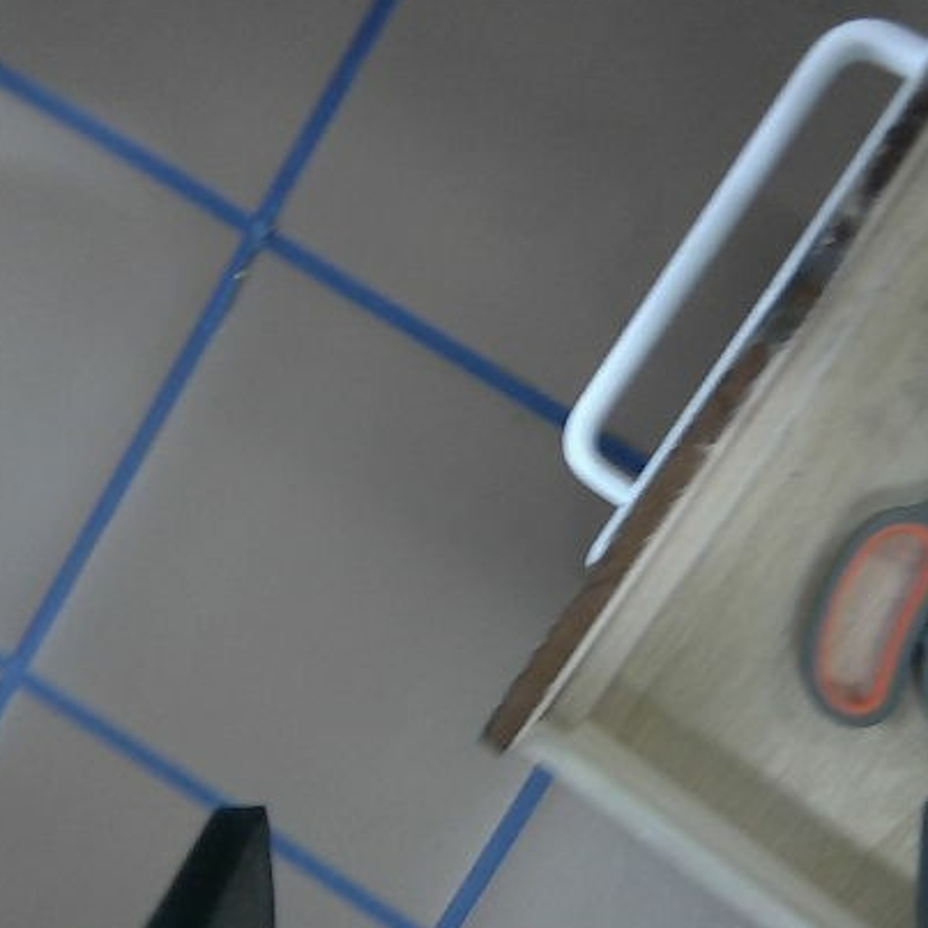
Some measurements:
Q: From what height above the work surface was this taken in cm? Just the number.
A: 47.8
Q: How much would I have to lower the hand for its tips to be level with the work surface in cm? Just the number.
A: 31.6
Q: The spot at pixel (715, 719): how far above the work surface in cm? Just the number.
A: 10.7
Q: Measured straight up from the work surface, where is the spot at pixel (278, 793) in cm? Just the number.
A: 0.0
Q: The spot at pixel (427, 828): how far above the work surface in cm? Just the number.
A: 0.0
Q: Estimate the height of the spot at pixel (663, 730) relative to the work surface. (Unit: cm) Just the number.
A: 10.6
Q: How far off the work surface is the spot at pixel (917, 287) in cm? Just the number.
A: 12.1
